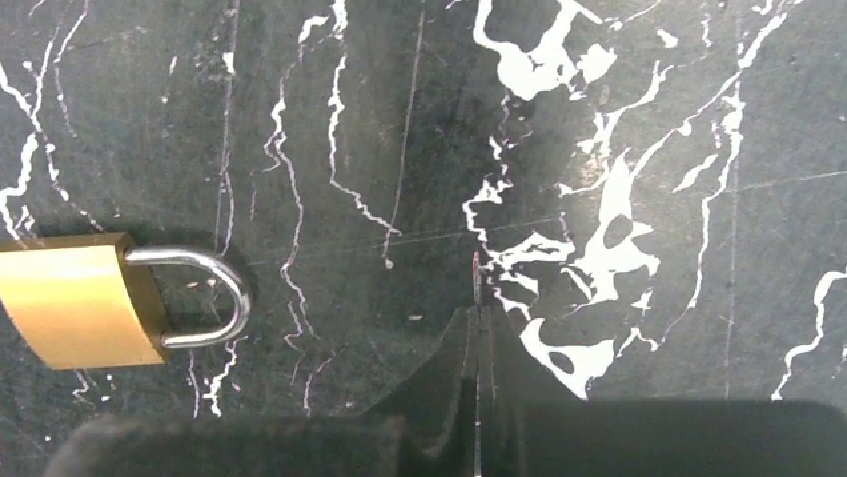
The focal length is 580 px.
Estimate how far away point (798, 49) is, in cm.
12.2
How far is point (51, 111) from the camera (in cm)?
13.0
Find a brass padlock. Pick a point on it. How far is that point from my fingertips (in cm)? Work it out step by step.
Where the fingertips would meet: at (457, 313), depth ≈ 14.9 cm
Brass padlock: at (77, 291), depth ≈ 13.8 cm
Forward = object depth - fingertip depth = 13.8 - 14.9 = -1.1 cm
Right of the fingertips ≈ -9.1 cm
Down from the fingertips ≈ -0.6 cm
Distance = √(forward² + right² + down²) = √((-1.1)² + (-9.1)² + (-0.6)²) = 9.2 cm
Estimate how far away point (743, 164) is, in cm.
13.4
